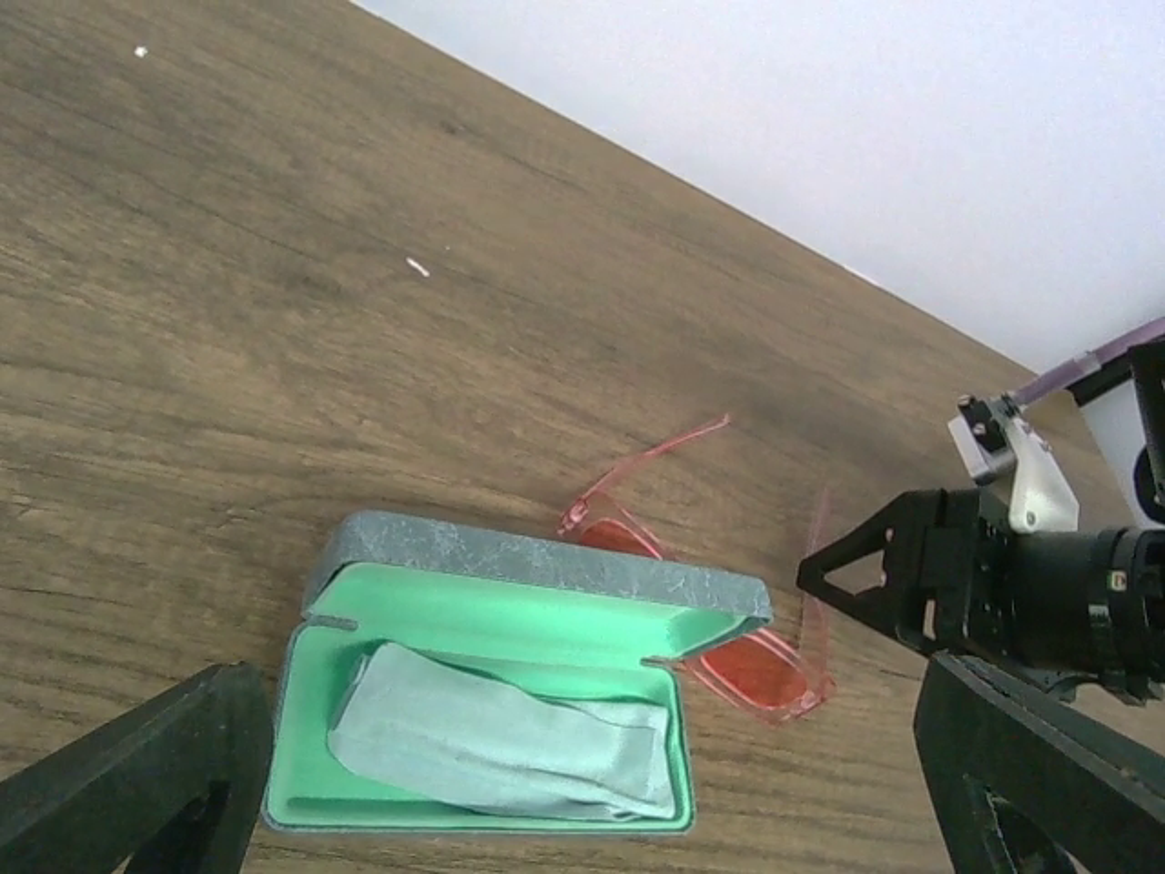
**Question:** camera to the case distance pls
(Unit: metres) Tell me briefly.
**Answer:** The case lies at roughly 0.274 m from the camera.

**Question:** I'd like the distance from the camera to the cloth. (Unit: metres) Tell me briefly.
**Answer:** The distance from the camera to the cloth is 0.257 m.

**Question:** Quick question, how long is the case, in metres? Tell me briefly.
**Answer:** The object referred to as the case is roughly 0.161 m long.

